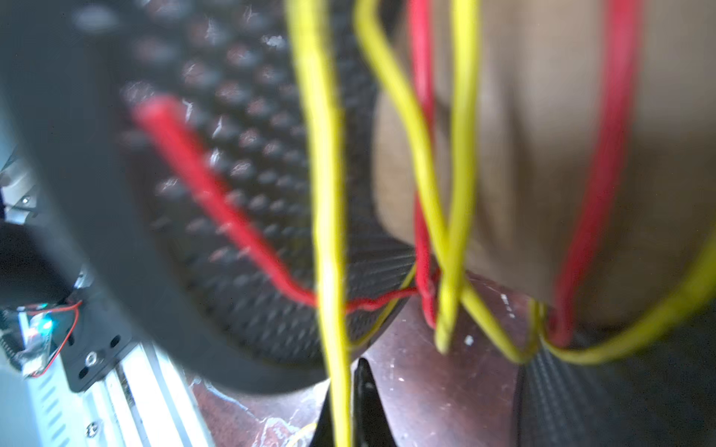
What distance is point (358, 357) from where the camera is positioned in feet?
0.393

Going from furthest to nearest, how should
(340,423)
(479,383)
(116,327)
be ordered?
(116,327) > (479,383) > (340,423)

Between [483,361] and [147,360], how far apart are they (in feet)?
0.842

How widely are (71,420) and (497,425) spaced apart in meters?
0.326

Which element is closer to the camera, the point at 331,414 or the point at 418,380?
the point at 331,414

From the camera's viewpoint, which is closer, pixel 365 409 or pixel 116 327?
pixel 365 409

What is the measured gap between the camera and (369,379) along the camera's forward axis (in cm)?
8.0

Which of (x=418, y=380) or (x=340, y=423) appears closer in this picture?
(x=340, y=423)

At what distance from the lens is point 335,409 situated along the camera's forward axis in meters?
0.062

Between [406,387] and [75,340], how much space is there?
28.0cm

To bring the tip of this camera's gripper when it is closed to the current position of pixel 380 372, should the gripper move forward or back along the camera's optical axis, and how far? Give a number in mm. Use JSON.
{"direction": "forward", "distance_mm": 71}

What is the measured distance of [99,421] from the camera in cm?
20.1

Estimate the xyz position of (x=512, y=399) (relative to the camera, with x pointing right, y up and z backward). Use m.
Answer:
(0.095, -0.094, -0.146)

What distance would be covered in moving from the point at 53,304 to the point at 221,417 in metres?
0.184

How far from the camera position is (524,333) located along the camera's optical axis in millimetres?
152

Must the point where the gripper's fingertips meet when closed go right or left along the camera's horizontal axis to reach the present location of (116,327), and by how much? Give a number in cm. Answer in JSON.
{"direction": "left", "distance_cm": 19.5}

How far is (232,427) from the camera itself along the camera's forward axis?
0.590ft

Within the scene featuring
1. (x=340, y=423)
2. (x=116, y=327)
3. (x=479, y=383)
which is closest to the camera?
(x=340, y=423)

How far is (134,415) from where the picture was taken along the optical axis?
0.199 m

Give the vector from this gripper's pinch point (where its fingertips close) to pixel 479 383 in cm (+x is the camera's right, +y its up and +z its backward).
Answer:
(8.0, -3.9, -5.8)

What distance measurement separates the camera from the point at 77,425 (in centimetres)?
20.6

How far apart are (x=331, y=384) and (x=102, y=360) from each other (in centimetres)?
25.6

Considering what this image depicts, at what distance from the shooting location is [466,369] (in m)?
0.155

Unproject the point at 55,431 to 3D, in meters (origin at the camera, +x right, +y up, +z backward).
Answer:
(-0.245, -0.161, -0.209)

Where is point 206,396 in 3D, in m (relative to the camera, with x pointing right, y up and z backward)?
(-0.107, -0.121, -0.190)

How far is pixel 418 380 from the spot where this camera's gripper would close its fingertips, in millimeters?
90
